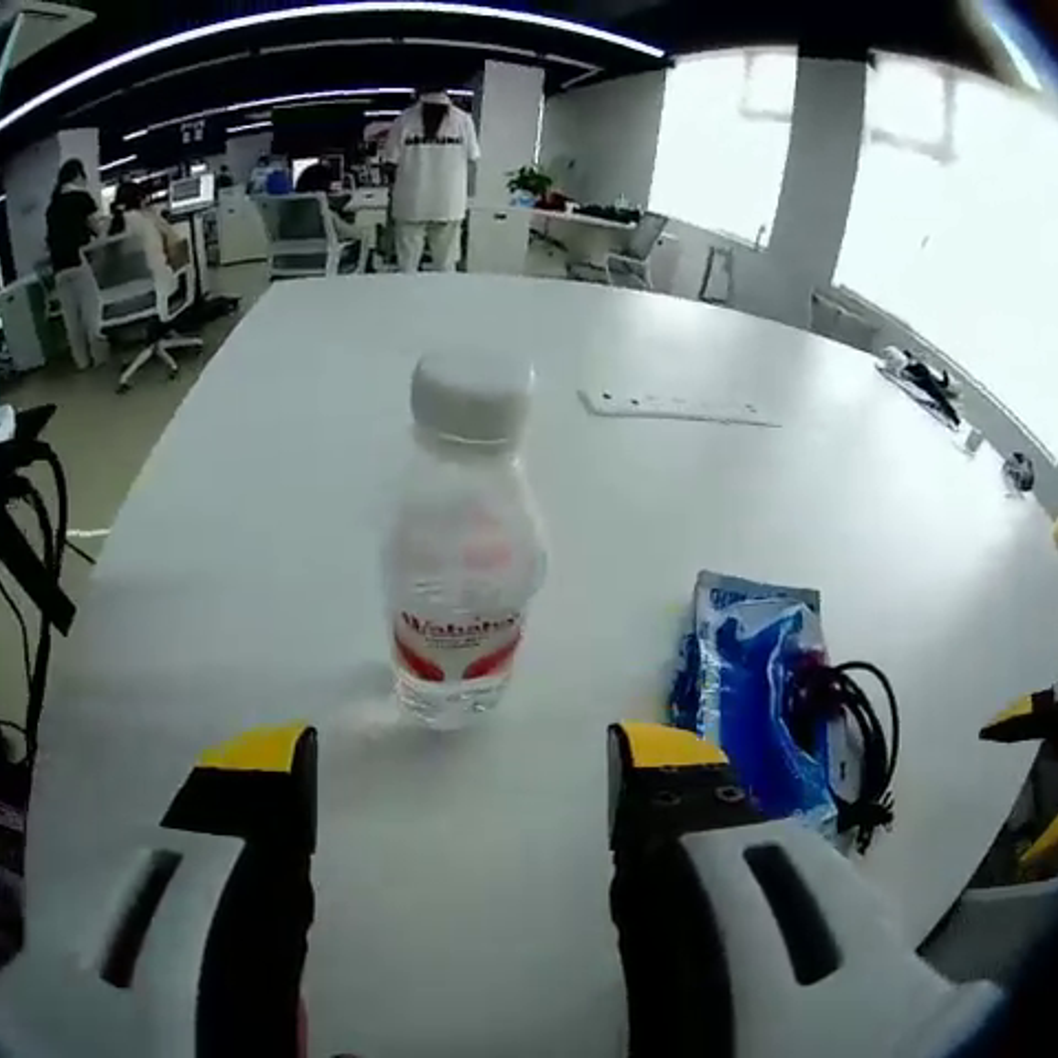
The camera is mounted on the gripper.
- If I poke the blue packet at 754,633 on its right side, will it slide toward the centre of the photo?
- Yes.
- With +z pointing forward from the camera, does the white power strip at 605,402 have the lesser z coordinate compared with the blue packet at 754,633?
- No.
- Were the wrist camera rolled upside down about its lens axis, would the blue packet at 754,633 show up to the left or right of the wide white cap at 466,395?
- Left.
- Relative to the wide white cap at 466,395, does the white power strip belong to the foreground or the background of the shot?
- The background.
